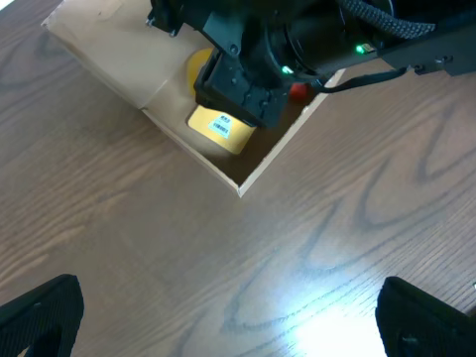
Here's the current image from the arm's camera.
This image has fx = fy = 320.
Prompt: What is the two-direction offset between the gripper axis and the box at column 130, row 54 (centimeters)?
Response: left: 10.8; up: 3.9

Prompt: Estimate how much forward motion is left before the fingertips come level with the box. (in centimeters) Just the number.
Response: 31.4

